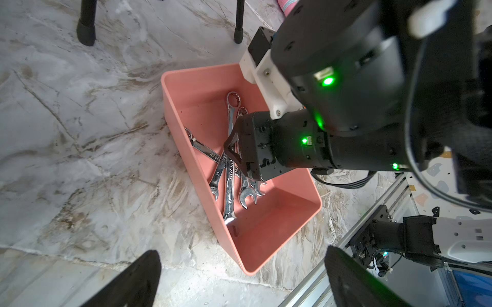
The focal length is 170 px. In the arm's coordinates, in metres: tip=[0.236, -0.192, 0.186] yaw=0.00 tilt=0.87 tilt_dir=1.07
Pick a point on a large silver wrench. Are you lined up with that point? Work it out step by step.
Large silver wrench: at (229, 216)
Where the gripper would land if lowered vertically: (182, 229)
Offset right in the picture ≈ 0.068 m
Offset up in the picture ≈ 0.015 m
Picture right, in the arm's axes = (cos(yaw), sin(yaw)) = (cos(0.00), sin(0.00)) = (1.000, 0.000)
Picture up, in the arm's axes = (-sin(yaw), cos(yaw)) = (0.000, 1.000)
Move = offset right × picture right + offset up × picture up = 0.068 × (1.000, 0.000) + 0.015 × (0.000, 1.000) = (0.068, 0.015) m
Goal = tip + move = (0.236, -0.192) + (0.068, 0.015) = (0.304, -0.177) m
Length of the move = √(0.068² + 0.015²) = 0.070 m
Lined up (within 0.02 m)? 0.070 ≥ 0.02, so no
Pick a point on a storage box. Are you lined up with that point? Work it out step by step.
Storage box: at (255, 236)
Where the gripper would land if lowered vertically: (182, 229)
Offset right in the picture ≈ 0.102 m
Offset up in the picture ≈ -0.012 m
Picture right, in the arm's axes = (cos(yaw), sin(yaw)) = (cos(0.00), sin(0.00)) = (1.000, 0.000)
Picture up, in the arm's axes = (-sin(yaw), cos(yaw)) = (0.000, 1.000)
Move = offset right × picture right + offset up × picture up = 0.102 × (1.000, 0.000) + (-0.012) × (0.000, 1.000) = (0.102, -0.012) m
Goal = tip + move = (0.236, -0.192) + (0.102, -0.012) = (0.338, -0.204) m
Length of the move = √(0.102² + (-0.012)²) = 0.103 m
Lined up (within 0.02 m)? 0.103 ≥ 0.02, so no
